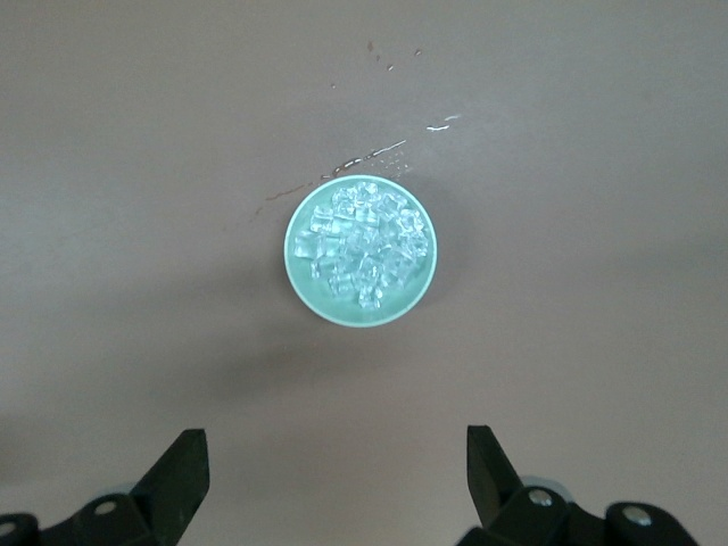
**Question:** What's the distance from the claw tips to the green bowl near x=360, y=253?
**Answer:** Around 26.0 cm, I'd say.

